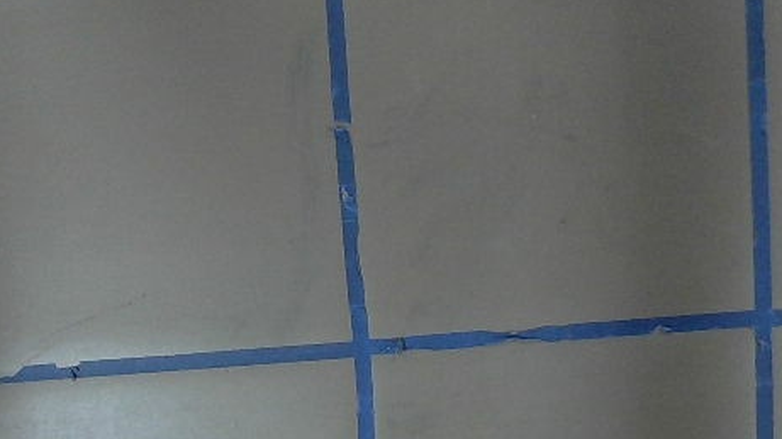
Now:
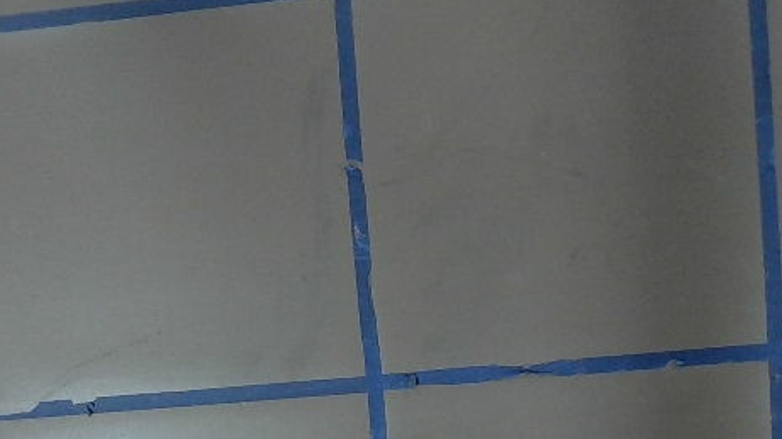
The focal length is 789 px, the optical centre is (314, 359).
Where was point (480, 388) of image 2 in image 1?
[467, 354]
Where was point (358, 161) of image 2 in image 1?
[346, 123]
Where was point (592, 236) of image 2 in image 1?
[582, 201]
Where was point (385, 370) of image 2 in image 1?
[373, 335]
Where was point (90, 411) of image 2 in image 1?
[75, 375]
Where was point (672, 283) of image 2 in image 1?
[661, 249]
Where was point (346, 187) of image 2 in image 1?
[334, 148]
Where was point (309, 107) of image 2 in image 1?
[297, 66]
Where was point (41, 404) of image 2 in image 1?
[25, 368]
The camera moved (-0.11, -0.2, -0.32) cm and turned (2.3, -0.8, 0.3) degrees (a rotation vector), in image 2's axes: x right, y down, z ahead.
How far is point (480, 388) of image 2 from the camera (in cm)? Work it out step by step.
Match in image 1: (467, 354)
Lens distortion: small
Without the rotation = (467, 354) rotated by (-2.3, 0.8, -0.3) degrees = (479, 385)
Shift in y = 385 - 388 = -3 px, too small to triangulate
Depth by eye ~ 47.9 cm
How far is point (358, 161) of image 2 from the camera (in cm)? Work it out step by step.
Match in image 1: (346, 123)
Lens distortion: small
Without the rotation = (346, 123) rotated by (-2.3, 0.8, -0.3) degrees = (355, 157)
Shift in y = 157 - 161 = -4 px, too small to triangulate
Depth by eye ~ 47.4 cm
